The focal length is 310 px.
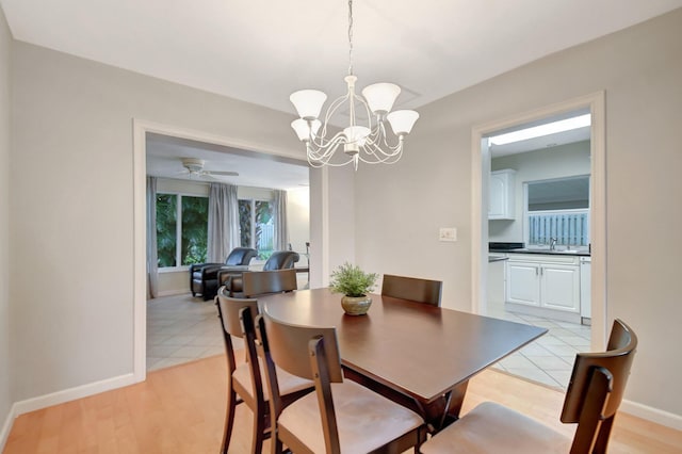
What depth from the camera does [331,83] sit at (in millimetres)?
2688

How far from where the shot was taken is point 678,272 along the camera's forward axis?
1808 mm

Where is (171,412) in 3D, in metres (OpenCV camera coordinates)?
(-1.12, 1.22, 2.05)

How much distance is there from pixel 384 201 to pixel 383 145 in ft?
2.17

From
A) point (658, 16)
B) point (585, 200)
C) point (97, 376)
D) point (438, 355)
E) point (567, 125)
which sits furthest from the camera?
point (585, 200)

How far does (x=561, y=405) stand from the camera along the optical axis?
2.09 meters

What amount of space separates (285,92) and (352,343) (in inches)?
95.1

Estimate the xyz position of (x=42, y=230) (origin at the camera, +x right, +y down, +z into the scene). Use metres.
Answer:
(-2.03, 0.03, 2.12)

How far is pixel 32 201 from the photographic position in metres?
2.10

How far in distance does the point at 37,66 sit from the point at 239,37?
4.61 feet

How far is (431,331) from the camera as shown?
135 cm

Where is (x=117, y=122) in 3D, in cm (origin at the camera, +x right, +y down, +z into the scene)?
(-171, -80, 239)

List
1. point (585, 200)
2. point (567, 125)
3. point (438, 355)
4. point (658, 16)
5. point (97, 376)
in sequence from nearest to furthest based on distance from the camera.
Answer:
point (438, 355) < point (658, 16) < point (97, 376) < point (567, 125) < point (585, 200)

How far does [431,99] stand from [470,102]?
1.30ft

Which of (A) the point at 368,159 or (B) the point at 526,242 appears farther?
(B) the point at 526,242

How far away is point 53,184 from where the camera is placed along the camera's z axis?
2.17 m

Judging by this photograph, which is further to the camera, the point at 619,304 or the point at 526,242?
the point at 526,242

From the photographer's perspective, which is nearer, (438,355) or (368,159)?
(438,355)

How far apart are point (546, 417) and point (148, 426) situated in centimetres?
246

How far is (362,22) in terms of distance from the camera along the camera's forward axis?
1.92 metres

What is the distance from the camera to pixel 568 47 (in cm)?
217

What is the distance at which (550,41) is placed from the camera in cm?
210

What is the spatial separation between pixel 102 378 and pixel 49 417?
1.12ft
